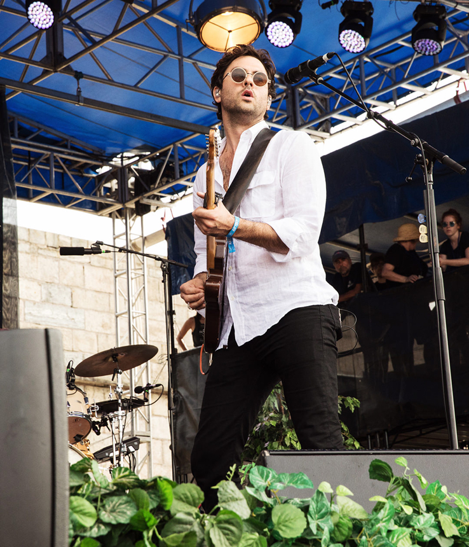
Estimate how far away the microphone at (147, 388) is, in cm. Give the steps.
Edges: (134, 391), (161, 383)
Physical size across the view ≈ 28.3 cm
Apparent size = √((161 − 134)² + (391 − 383)²) = 28 px
Focal length ≈ 720 px
Depth = focal length × physical size / apparent size = 720 × 28.3 / 28 = 727.7 cm
